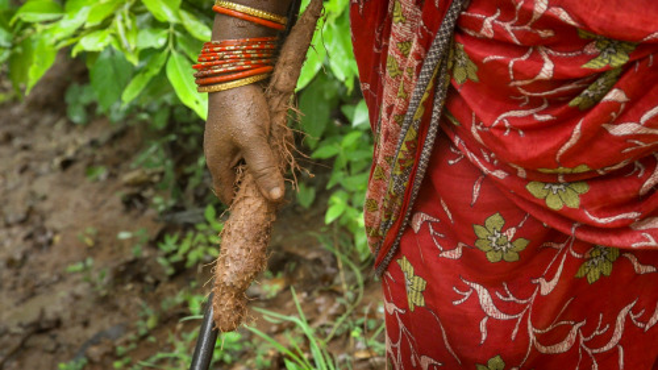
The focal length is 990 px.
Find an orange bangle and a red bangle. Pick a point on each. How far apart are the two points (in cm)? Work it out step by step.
Orange bangle: pixel (230, 63), depth ≈ 78.6 cm
Red bangle: pixel (233, 77), depth ≈ 78.8 cm
Difference across the image ≈ 1.0 cm
Depth difference = 78.8 - 78.6 = 0.2 cm
Total distance = sqrt(difference across the image^2 + depth difference^2) = sqrt(1.0^2 + 0.2^2) = 1.0 cm
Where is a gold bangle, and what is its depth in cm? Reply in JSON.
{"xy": [232, 83], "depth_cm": 79.0}
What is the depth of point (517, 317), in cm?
77.2
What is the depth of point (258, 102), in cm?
80.1
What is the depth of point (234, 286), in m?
0.850
